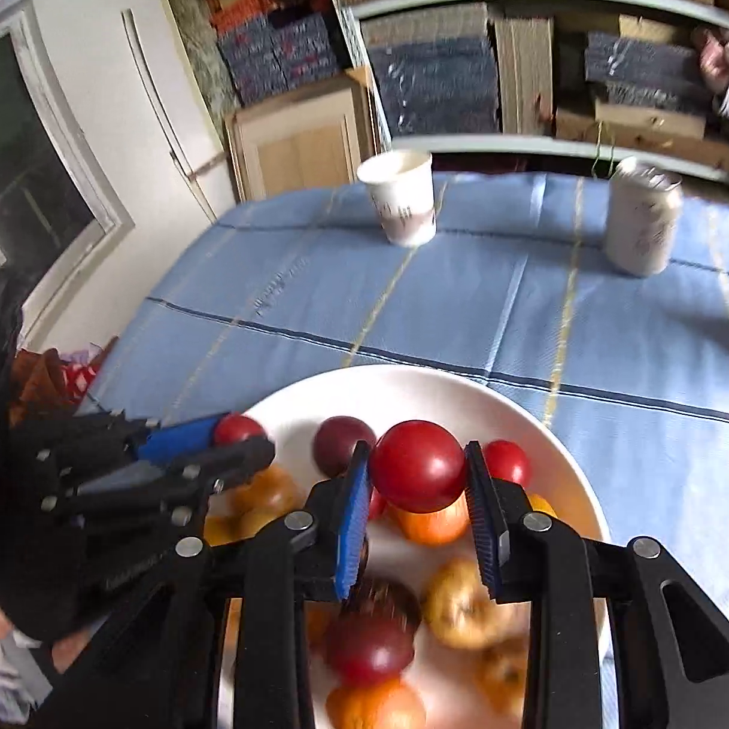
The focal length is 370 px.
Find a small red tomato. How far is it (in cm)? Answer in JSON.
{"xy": [415, 465], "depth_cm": 10.3}
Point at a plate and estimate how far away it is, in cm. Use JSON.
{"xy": [382, 395], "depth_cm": 22.7}
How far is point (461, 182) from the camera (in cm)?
40.5
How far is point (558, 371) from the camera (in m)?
0.241
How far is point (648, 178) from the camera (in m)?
0.222
